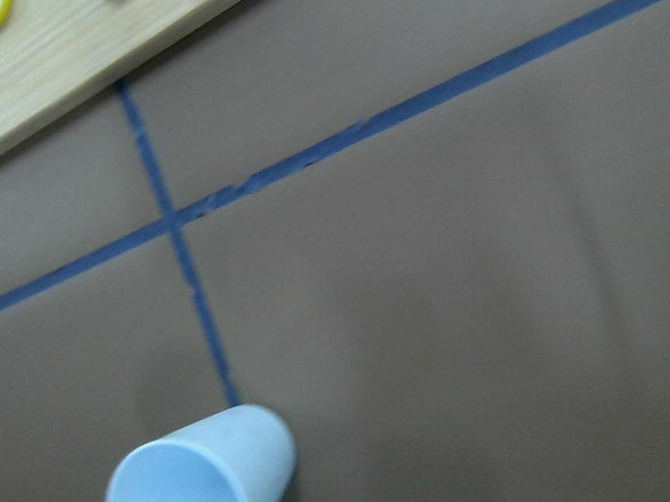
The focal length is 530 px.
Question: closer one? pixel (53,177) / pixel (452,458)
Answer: pixel (452,458)

